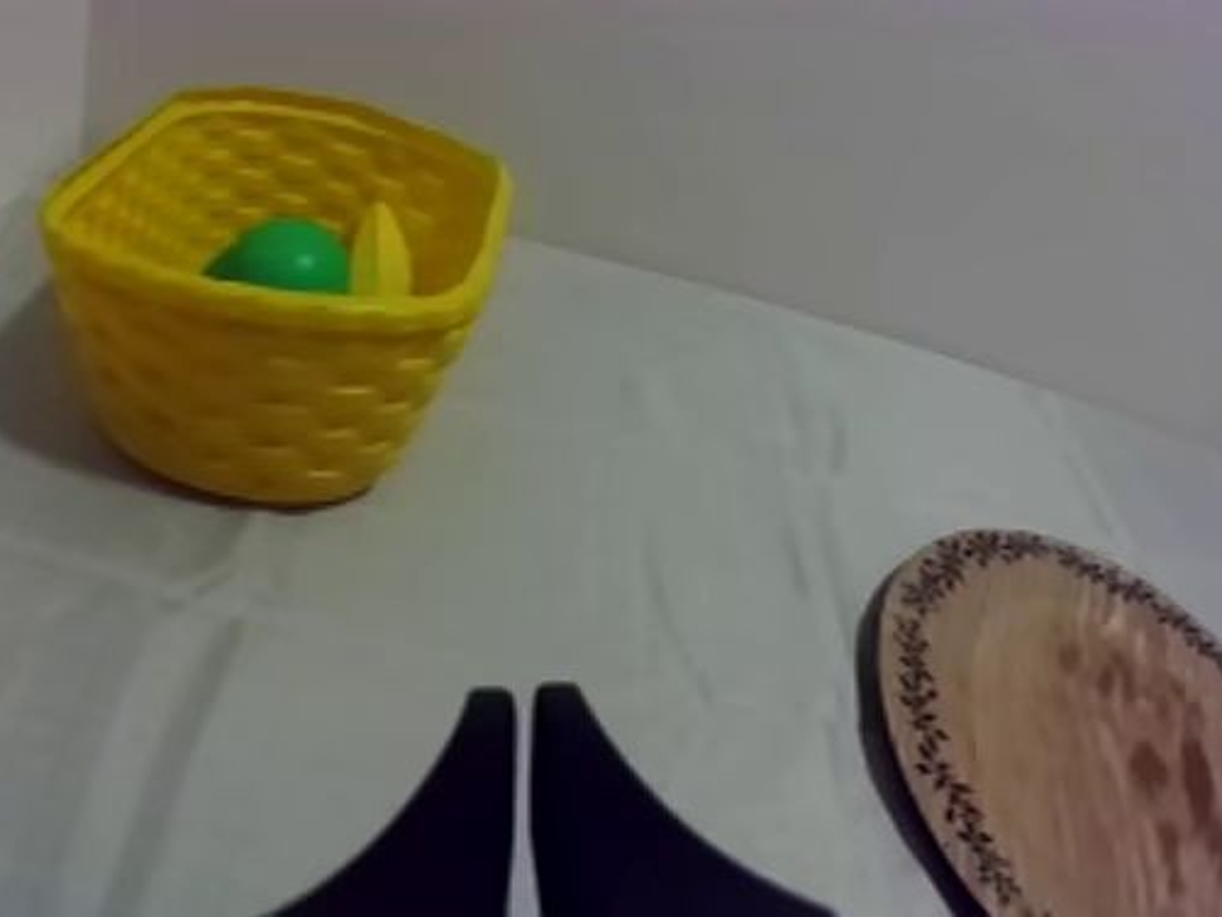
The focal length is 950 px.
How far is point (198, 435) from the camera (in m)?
0.354
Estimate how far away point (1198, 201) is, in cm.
55.6
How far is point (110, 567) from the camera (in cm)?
34.8
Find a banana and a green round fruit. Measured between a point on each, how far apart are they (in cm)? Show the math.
Banana: at (381, 252), depth ≈ 47.2 cm
Green round fruit: at (284, 254), depth ≈ 42.6 cm
Difference in the image plane ≈ 4.2 cm
Depth difference = 47.2 - 42.6 = 4.6 cm
Total distance = √(difference in the image plane² + depth difference²) = √(4.2² + 4.6²) = 6.2 cm
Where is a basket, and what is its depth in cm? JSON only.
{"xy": [274, 318], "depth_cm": 31.1}
